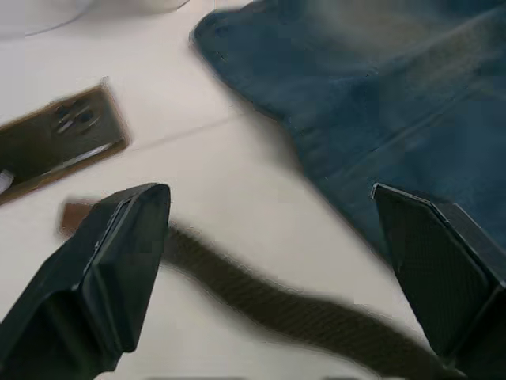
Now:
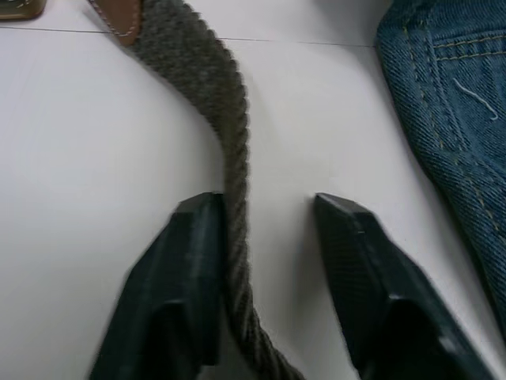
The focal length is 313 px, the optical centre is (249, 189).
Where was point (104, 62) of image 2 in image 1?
[189, 162]
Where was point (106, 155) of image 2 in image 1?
[215, 203]
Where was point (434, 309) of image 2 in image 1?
on the gripper
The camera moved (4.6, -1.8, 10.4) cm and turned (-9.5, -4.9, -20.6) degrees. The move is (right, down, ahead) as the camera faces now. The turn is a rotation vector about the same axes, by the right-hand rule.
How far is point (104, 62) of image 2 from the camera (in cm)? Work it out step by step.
Match in image 1: (189, 162)
Lens distortion: small
Without the rotation = (189, 162) rotated by (9.5, 4.9, 20.6) degrees = (237, 95)
Disparity in x = 237 - 104 = 133 px
Pixels from centre = 237 - 249 = -12 px
Depth = (focal length * move right - pixels from centre * move ahead) / disparity = (313 * 4.6 - (-12) * 10.4) / 133 = (1439.8 - (-124.8)) / 133 = 1564.6 / 133 = 11.8 cm
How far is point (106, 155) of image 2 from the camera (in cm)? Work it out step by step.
Match in image 1: (215, 203)
Lens distortion: small
Without the rotation = (215, 203) rotated by (9.5, 4.9, 20.6) degrees = (248, 144)
Disparity in x = 248 - 106 = 142 px
Pixels from centre = 248 - 249 = -1 px
Depth = (focal length * move right - pixels from centre * move ahead) / disparity = (313 * 4.6 - (-1) * 10.4) / 142 = (1439.8 - (-10.4)) / 142 = 1450.2 / 142 = 10.2 cm
